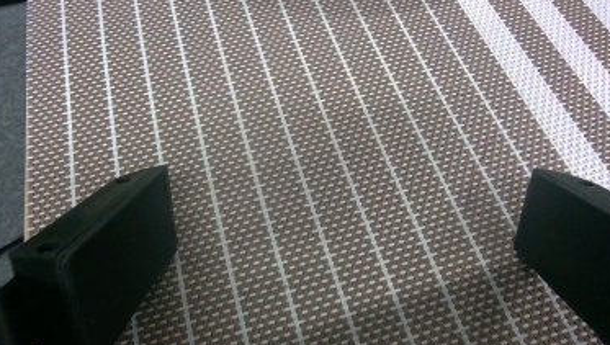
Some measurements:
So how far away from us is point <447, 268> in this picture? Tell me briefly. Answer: The distance between the lens and point <447, 268> is 3.6 in.
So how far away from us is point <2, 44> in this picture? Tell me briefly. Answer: The distance between the lens and point <2, 44> is 40.0 in.
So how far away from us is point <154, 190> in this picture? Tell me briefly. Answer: The distance between the lens and point <154, 190> is 3.1 in.
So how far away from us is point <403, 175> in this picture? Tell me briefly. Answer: The distance between the lens and point <403, 175> is 4.0 in.
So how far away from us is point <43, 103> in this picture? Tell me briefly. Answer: The distance between the lens and point <43, 103> is 4.4 in.
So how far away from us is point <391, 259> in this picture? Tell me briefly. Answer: The distance between the lens and point <391, 259> is 3.7 in.
